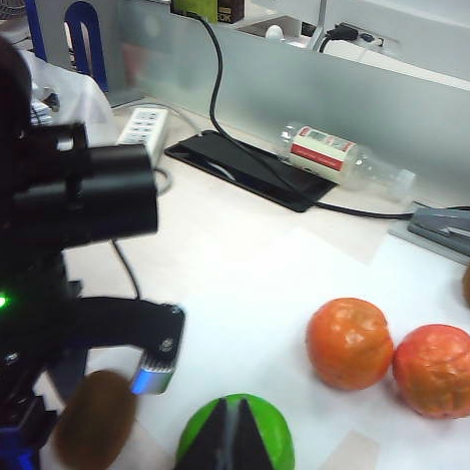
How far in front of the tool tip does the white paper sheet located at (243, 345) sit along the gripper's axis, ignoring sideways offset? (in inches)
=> Looks like 9.9 in.
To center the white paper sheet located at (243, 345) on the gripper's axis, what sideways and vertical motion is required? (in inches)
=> The gripper should go 1.0 in left and 9.6 in down.
